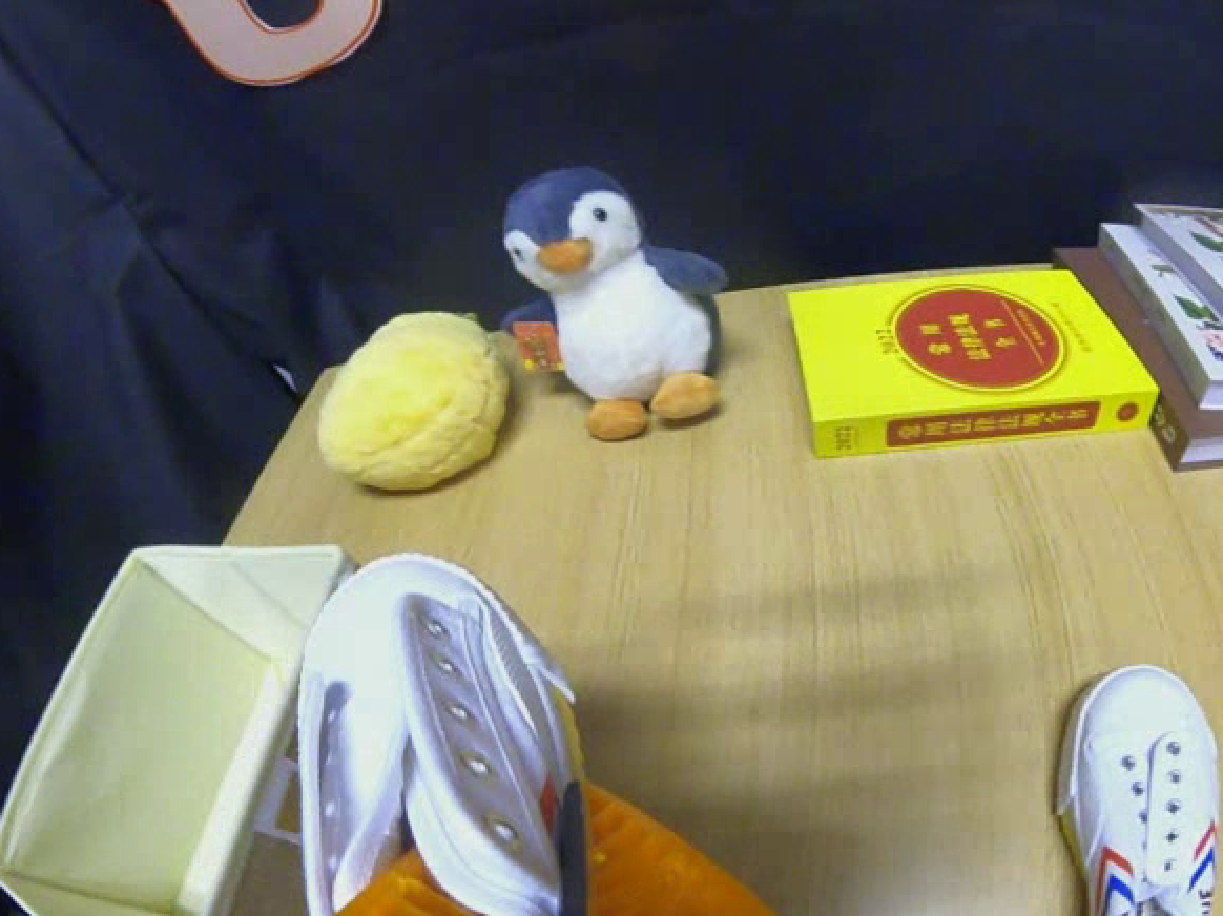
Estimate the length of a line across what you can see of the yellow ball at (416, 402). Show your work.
Physical size ≈ 14.7 cm
Opposite edges: (329, 387), (504, 418)
Size in pixels = √((504 − 329)² + (418 − 387)²) = 178 px
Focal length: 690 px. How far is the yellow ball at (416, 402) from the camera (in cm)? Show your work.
Distance from the camera = focal length × physical size / size in pixels = 690 × 14.7 / 178 = 57.0 cm
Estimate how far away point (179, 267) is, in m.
0.883
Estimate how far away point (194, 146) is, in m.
0.748
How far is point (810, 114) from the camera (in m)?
0.516
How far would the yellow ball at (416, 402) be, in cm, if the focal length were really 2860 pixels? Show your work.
Distance from the camera = focal length × physical size / size in pixels = 2860 × 14.7 / 178 = 236.2 cm
